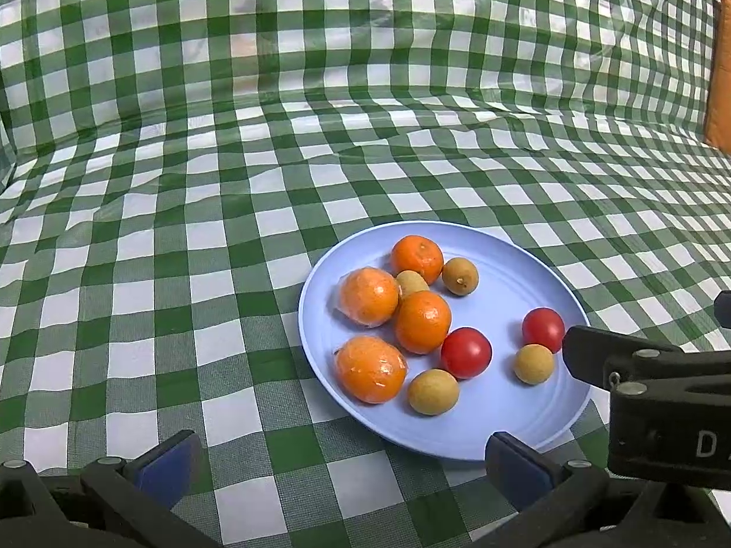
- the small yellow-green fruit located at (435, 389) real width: 28 millimetres
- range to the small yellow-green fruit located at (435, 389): 234 millimetres
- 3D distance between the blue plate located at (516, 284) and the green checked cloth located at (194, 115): 430 millimetres
